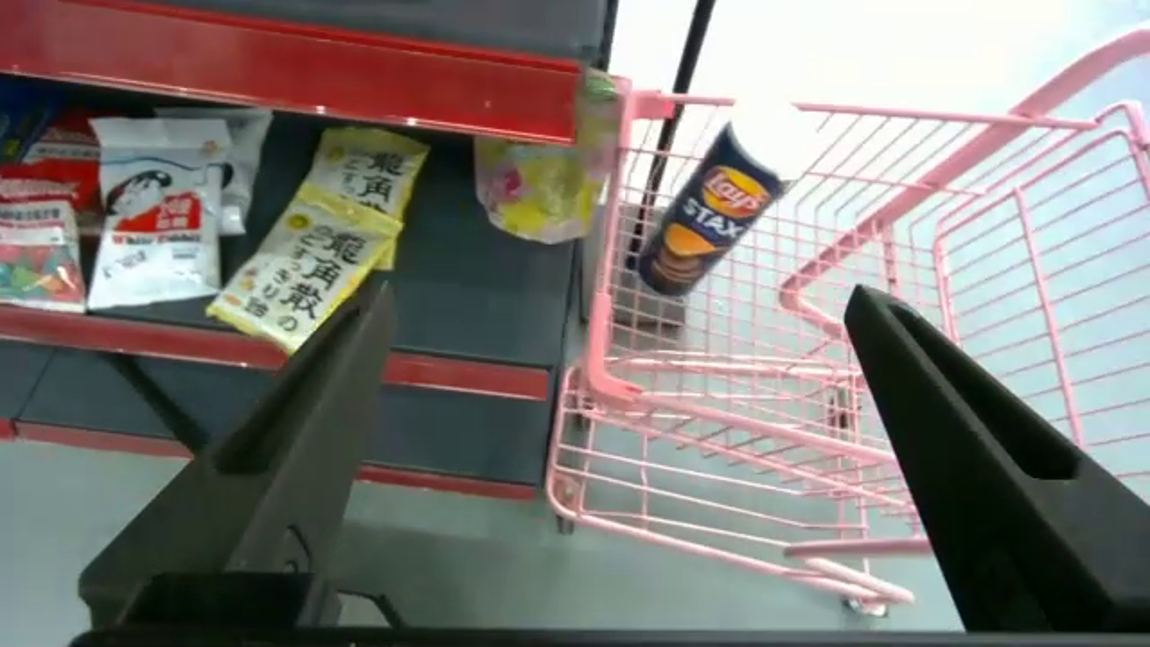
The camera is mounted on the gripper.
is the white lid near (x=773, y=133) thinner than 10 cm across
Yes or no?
Yes.
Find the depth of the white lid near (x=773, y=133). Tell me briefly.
Somewhere near 41.9 cm.
